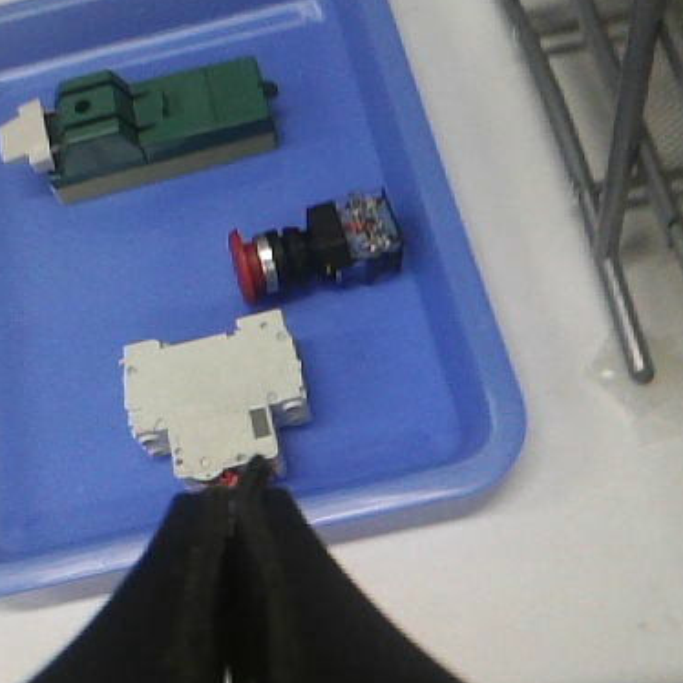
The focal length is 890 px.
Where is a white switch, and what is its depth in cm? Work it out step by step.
Pixel: (214, 393)
Opposite edges: (131, 425), (303, 383)
Size in the image = √((303 - 131)² + (425 - 383)²) = 177 px
True size ≈ 7.4 cm
Depth = focal length · true size / size in the image = 890 · 7.4 / 177 = 37.2 cm
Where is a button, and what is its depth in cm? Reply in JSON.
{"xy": [318, 249], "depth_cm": 40.3}
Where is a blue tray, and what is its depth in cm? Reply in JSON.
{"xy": [457, 320], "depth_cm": 38.4}
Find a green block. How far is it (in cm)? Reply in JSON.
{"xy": [157, 123], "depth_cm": 44.6}
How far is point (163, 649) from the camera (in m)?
0.079
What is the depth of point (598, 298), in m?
0.406
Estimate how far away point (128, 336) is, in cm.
43.3
